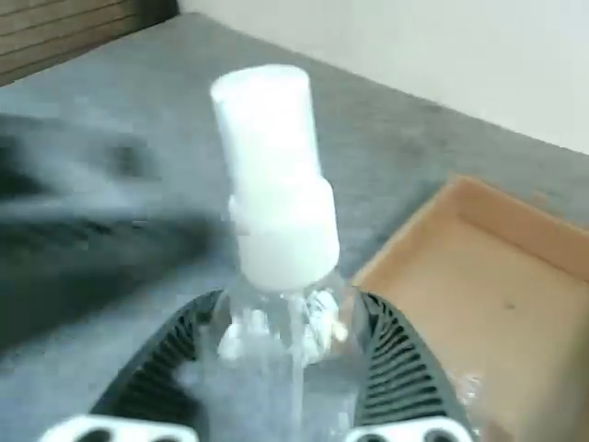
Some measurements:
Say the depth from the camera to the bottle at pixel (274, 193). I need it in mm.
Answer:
81
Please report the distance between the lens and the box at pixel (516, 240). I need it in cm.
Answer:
31.5
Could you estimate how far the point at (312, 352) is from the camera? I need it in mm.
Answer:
95
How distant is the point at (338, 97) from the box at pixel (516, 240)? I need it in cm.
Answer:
25.3
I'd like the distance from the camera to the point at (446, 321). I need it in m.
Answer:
0.280
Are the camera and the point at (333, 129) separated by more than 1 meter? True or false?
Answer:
False
